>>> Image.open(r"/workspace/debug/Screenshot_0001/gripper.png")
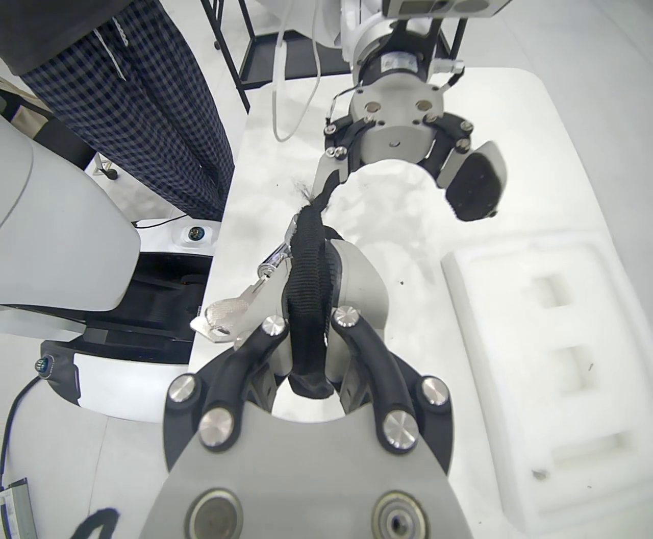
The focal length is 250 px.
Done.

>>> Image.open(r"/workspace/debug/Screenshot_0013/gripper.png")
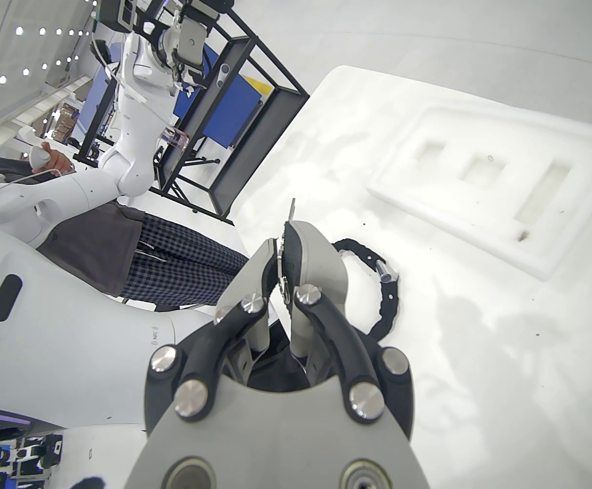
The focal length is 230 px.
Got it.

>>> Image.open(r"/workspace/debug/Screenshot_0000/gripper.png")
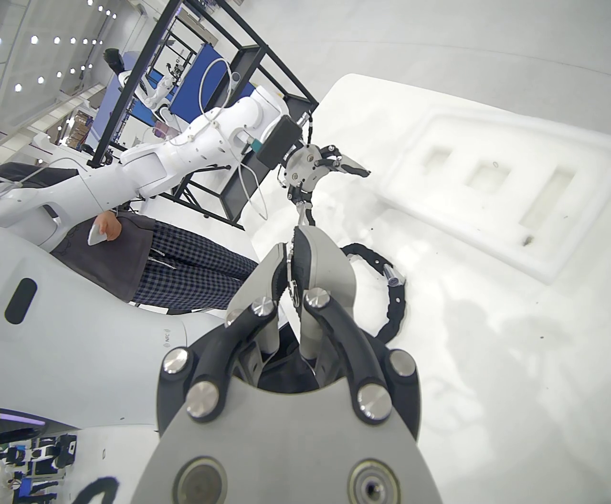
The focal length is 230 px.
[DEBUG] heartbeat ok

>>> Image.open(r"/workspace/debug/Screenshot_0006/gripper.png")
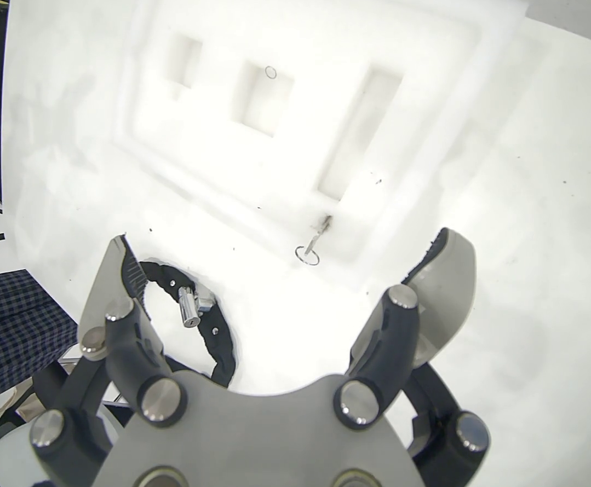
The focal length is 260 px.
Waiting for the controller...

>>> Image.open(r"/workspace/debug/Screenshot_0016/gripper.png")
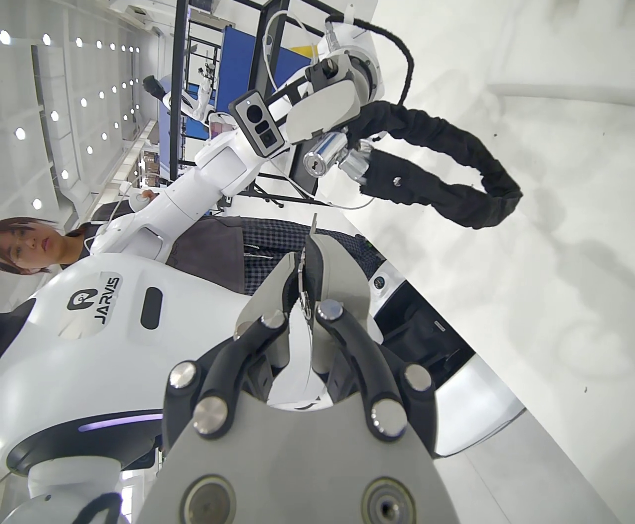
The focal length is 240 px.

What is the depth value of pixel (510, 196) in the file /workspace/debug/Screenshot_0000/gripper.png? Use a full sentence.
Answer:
The scene depth at pixel (510, 196) in the file /workspace/debug/Screenshot_0000/gripper.png is 0.311 m.
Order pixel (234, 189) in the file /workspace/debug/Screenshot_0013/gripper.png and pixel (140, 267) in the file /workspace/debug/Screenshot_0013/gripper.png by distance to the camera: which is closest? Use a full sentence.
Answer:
Of pixel (234, 189) in the file /workspace/debug/Screenshot_0013/gripper.png and pixel (140, 267) in the file /workspace/debug/Screenshot_0013/gripper.png, the one in front from the camera's view is pixel (140, 267) in the file /workspace/debug/Screenshot_0013/gripper.png.
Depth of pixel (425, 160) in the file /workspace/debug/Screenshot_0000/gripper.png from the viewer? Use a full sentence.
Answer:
Judging by eye, pixel (425, 160) in the file /workspace/debug/Screenshot_0000/gripper.png is 0.417 m from the camera.
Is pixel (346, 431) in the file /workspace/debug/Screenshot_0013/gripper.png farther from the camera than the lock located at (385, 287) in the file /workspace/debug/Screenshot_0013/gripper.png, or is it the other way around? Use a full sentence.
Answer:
Of pixel (346, 431) in the file /workspace/debug/Screenshot_0013/gripper.png and the lock located at (385, 287) in the file /workspace/debug/Screenshot_0013/gripper.png, the one farther from the camera is the lock located at (385, 287) in the file /workspace/debug/Screenshot_0013/gripper.png.
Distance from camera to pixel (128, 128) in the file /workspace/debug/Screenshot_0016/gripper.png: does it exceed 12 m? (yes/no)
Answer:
No.
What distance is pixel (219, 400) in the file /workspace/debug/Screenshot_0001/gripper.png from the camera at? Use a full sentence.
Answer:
From where the picture was taken, pixel (219, 400) in the file /workspace/debug/Screenshot_0001/gripper.png is about 0.061 m away.
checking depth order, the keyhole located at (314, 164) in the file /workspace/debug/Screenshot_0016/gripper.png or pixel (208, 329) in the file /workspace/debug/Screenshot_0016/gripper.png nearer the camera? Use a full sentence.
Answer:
Looking at the keyhole located at (314, 164) in the file /workspace/debug/Screenshot_0016/gripper.png and pixel (208, 329) in the file /workspace/debug/Screenshot_0016/gripper.png, the camera sits closer to the keyhole located at (314, 164) in the file /workspace/debug/Screenshot_0016/gripper.png.
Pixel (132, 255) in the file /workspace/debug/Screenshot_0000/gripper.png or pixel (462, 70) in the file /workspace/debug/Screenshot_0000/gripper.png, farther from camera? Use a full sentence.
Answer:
Between pixel (132, 255) in the file /workspace/debug/Screenshot_0000/gripper.png and pixel (462, 70) in the file /workspace/debug/Screenshot_0000/gripper.png, the more distant from the lens is pixel (462, 70) in the file /workspace/debug/Screenshot_0000/gripper.png.
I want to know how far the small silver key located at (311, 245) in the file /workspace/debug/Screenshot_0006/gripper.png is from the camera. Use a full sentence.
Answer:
From where the picture was taken, the small silver key located at (311, 245) in the file /workspace/debug/Screenshot_0006/gripper.png is about 0.214 m away.
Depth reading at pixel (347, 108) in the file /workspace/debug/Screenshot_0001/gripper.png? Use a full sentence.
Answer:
The camera is separated from pixel (347, 108) in the file /workspace/debug/Screenshot_0001/gripper.png by 0.485 m.
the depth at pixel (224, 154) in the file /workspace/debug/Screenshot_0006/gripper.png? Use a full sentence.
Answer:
Pixel (224, 154) in the file /workspace/debug/Screenshot_0006/gripper.png lies at roughly 0.226 m from the camera.
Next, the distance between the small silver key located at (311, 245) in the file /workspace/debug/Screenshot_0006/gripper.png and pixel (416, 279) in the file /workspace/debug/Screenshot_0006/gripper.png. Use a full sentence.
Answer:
A straight line from the small silver key located at (311, 245) in the file /workspace/debug/Screenshot_0006/gripper.png to pixel (416, 279) in the file /workspace/debug/Screenshot_0006/gripper.png would be 0.126 m long.
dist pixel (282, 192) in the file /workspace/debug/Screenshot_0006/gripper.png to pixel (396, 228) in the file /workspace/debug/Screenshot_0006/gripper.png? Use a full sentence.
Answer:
The 3D distance between pixel (282, 192) in the file /workspace/debug/Screenshot_0006/gripper.png and pixel (396, 228) in the file /workspace/debug/Screenshot_0006/gripper.png comes to 0.091 m.
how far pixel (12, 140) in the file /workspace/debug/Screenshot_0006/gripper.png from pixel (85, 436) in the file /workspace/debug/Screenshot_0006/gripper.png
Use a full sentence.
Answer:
A straight line from pixel (12, 140) in the file /workspace/debug/Screenshot_0006/gripper.png to pixel (85, 436) in the file /workspace/debug/Screenshot_0006/gripper.png would be 0.678 m long.
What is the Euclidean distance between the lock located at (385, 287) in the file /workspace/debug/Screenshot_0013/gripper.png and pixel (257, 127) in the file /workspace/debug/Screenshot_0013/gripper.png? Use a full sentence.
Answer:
In the real scene, the lock located at (385, 287) in the file /workspace/debug/Screenshot_0013/gripper.png and pixel (257, 127) in the file /workspace/debug/Screenshot_0013/gripper.png are separated by 1.330 m, point to point.
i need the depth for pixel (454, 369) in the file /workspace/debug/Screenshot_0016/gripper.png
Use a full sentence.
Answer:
Pixel (454, 369) in the file /workspace/debug/Screenshot_0016/gripper.png appears at a camera distance of 0.664 m.
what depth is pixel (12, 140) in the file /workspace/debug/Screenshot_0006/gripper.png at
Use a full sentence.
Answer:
Pixel (12, 140) in the file /workspace/debug/Screenshot_0006/gripper.png has a depth from the camera of 0.429 m.
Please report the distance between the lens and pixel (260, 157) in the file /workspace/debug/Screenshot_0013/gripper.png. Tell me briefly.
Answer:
Pixel (260, 157) in the file /workspace/debug/Screenshot_0013/gripper.png sits 1.262 m from the camera.
